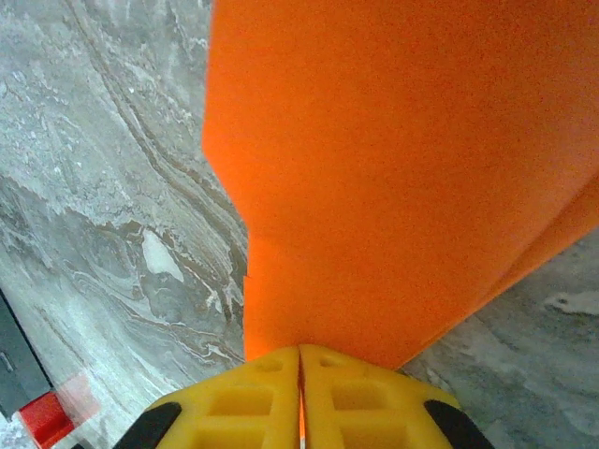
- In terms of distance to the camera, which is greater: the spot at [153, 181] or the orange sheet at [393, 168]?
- the spot at [153, 181]
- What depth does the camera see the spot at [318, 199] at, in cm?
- 7.1 centimetres
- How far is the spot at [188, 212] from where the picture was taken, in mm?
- 101 millimetres
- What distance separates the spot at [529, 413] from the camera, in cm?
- 6.2 centimetres
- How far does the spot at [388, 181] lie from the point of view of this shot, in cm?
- 6.0 centimetres
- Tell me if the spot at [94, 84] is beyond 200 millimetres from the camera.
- no
